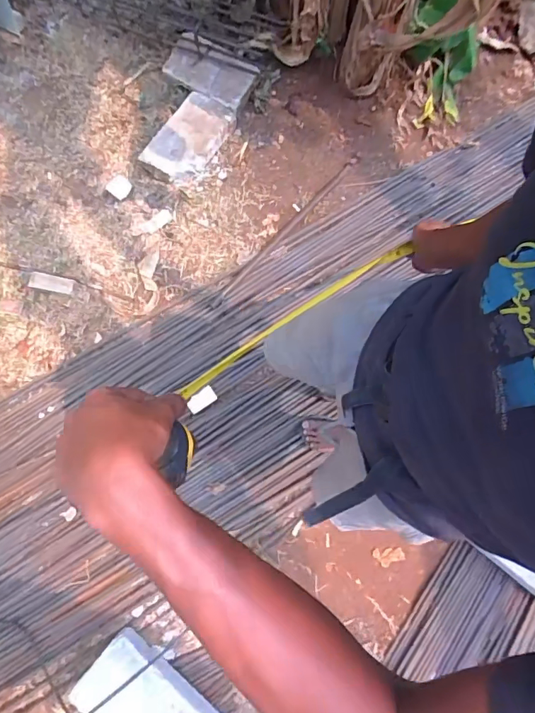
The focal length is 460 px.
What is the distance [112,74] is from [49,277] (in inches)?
38.44

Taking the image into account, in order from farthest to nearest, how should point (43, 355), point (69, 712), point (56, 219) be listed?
point (56, 219)
point (43, 355)
point (69, 712)

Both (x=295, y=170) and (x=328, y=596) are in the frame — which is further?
(x=295, y=170)

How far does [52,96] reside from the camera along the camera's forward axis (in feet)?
6.252

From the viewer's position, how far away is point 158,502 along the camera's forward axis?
0.981 ft

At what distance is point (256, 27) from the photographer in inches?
68.32

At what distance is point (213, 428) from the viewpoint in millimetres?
1555

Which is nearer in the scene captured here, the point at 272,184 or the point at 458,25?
the point at 458,25

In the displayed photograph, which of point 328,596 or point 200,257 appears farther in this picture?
point 200,257

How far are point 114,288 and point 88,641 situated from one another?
1.162 m

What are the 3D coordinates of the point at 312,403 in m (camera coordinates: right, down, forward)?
(0.154, 0.162, 1.567)

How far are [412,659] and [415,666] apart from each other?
0.062ft

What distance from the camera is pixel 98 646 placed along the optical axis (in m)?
1.386

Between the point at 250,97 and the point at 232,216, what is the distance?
1.604 ft

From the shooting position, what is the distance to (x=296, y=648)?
0.947 ft

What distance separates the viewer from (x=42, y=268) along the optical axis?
1.723m

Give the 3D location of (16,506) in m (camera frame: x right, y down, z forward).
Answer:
(-0.809, 0.485, 1.471)

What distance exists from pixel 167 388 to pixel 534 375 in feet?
4.610

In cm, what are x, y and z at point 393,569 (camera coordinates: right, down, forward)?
(41.8, 71.0, 151.6)

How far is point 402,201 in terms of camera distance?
1.758 meters

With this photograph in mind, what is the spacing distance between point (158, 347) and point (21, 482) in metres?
0.622

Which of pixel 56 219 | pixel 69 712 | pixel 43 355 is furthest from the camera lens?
pixel 56 219

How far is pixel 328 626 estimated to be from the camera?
0.313m
